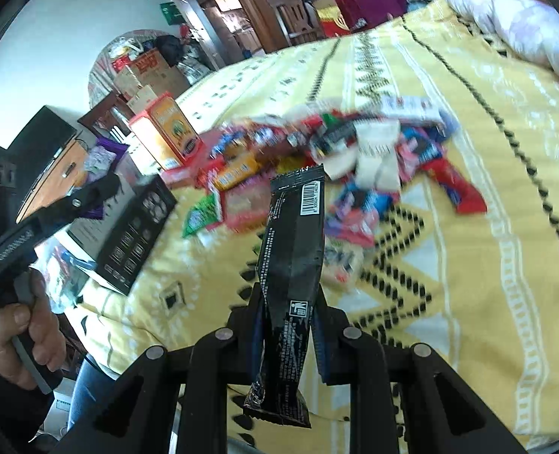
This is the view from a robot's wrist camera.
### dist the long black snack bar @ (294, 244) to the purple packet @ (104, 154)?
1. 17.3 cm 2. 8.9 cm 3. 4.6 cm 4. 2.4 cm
1

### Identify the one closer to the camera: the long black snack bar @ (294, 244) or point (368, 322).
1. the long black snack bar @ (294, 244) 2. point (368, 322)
1

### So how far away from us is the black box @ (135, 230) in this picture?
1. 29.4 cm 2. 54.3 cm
1

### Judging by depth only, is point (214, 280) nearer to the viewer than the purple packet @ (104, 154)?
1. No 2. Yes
1

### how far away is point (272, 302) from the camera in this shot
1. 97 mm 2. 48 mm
1

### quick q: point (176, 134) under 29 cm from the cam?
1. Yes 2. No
2

